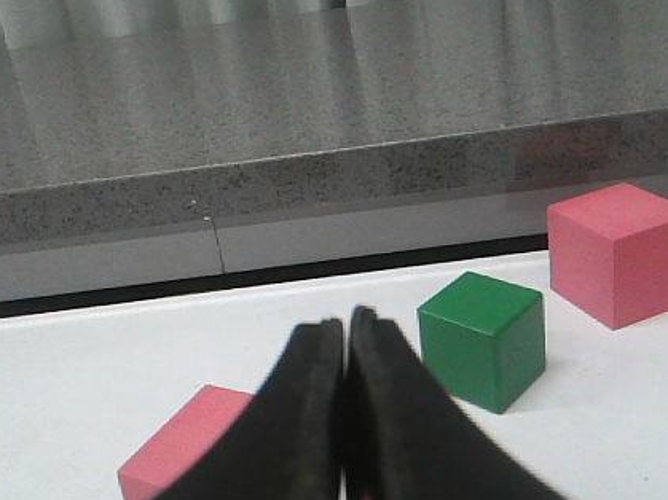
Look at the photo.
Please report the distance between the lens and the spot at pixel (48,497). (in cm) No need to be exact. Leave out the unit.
41
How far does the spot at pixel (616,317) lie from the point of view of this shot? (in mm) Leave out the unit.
462
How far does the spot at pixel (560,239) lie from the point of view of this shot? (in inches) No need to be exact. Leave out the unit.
19
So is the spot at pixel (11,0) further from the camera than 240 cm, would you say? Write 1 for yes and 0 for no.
0
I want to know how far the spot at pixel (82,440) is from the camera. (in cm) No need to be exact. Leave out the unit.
45
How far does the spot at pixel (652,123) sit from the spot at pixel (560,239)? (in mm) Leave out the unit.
109
